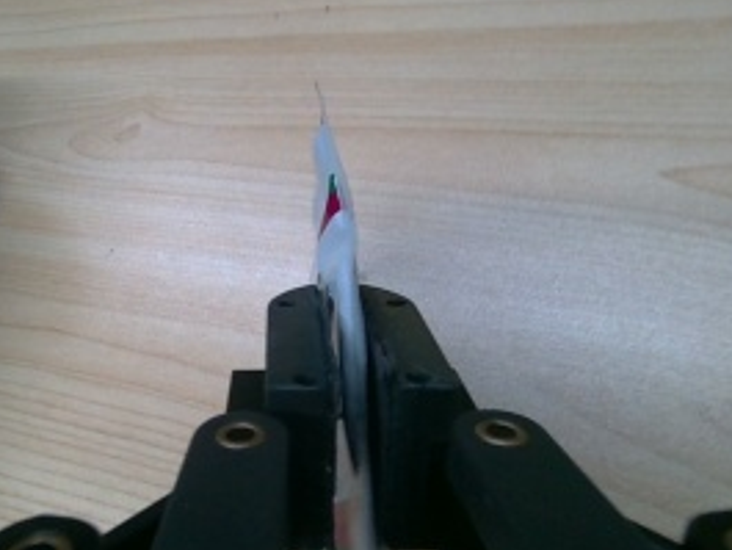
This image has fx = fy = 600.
the depth at the point at (664, 399) in cm? 13.5
Report the point-to-point distance between the point at (95, 181) and the point at (357, 37). (Unit: cm) 9.8
closer to camera: the point at (357, 37) or the point at (689, 482)? point at (689, 482)
For this image, determine the depth of the point at (219, 145). (Unit: cm) 18.8
Compared with the point at (95, 181), is the point at (457, 319) farther from the camera? Write 1 for yes and 0 for no. 0
Camera distance of the point at (578, 64) in cm? 17.4
What distance is there between the point at (578, 64) and the point at (219, 145) in cm? 10.6
